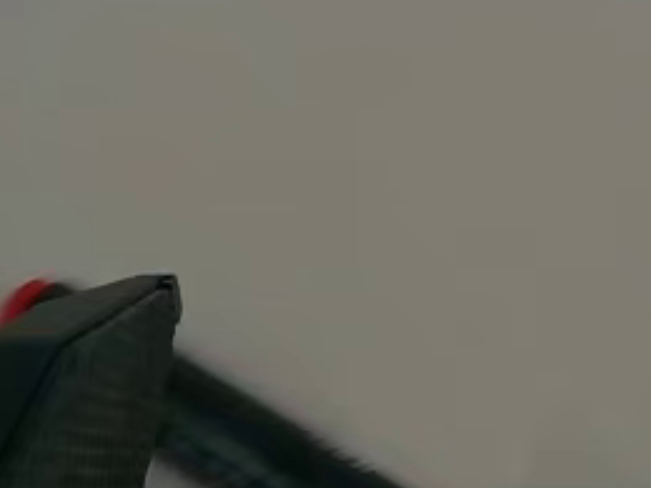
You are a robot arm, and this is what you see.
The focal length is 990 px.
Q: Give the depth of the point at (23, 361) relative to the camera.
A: Maybe 75mm.
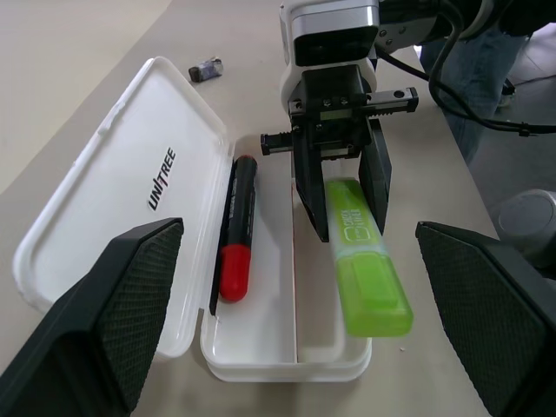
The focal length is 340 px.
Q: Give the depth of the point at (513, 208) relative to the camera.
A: Maybe 352mm.
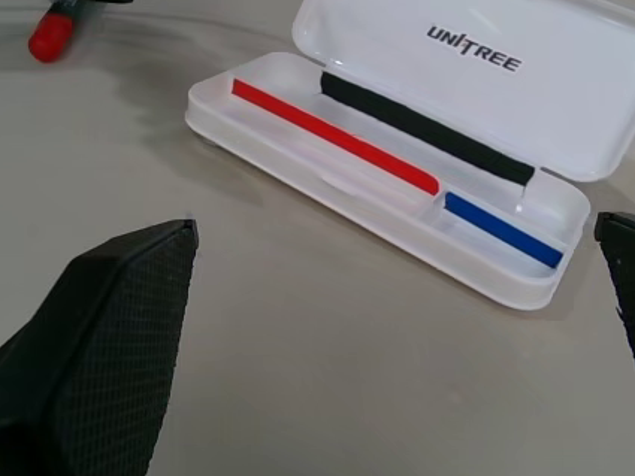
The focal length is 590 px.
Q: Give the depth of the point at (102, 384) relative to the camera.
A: Maybe 67mm.
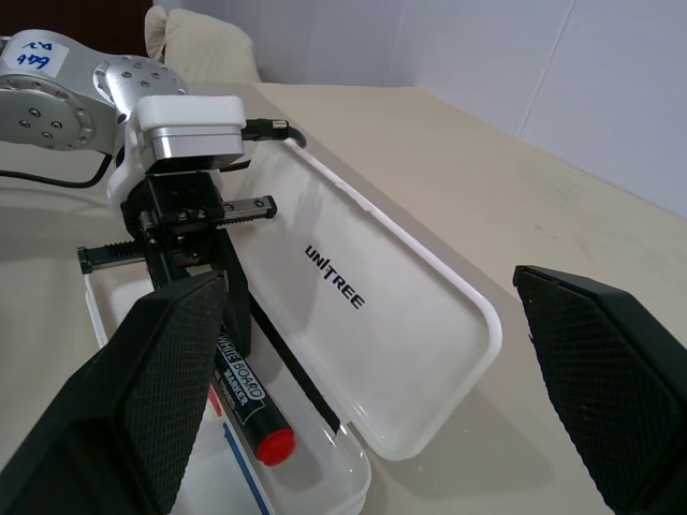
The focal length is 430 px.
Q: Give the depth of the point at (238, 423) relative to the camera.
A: Maybe 189mm.
